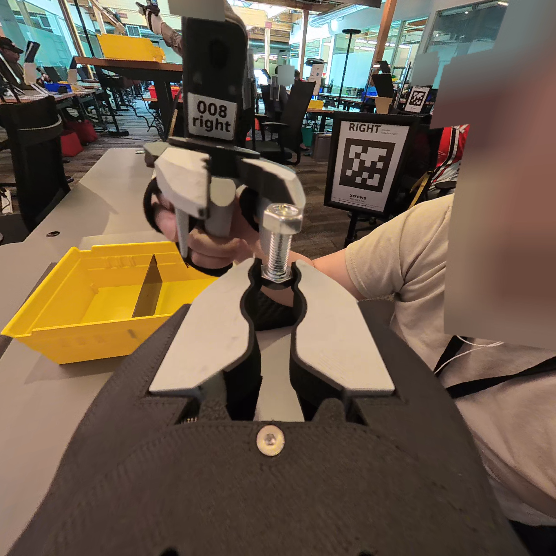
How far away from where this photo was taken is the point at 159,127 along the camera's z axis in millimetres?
3984

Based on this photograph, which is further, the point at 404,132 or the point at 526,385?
the point at 404,132

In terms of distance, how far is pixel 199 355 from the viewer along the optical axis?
0.239 ft

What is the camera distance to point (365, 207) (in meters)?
0.854

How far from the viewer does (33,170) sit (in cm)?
84.1

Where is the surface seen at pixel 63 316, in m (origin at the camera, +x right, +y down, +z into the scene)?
(-0.374, 0.066, 0.406)

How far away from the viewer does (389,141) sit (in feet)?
2.292

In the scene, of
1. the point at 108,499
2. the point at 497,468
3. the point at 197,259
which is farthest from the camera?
the point at 497,468

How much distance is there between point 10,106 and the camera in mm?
708

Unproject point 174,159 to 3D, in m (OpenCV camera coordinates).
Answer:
(-0.055, -0.063, 0.123)

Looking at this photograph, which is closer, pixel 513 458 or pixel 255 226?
pixel 255 226

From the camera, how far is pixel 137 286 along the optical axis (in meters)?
0.530

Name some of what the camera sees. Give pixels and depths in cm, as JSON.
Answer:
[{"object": "silver bolt", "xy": [278, 249], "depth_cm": 10.9}, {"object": "nut", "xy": [275, 274], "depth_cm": 11.7}, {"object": "grey table", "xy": [45, 421], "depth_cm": 32.1}, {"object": "yellow bin", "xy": [75, 337], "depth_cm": 33.6}]

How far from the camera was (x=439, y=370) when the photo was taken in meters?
0.350

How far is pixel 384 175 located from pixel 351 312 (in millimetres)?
820

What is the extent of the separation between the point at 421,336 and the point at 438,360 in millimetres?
43

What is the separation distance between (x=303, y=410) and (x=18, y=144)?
1.145 m

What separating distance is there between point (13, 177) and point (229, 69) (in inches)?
168.05
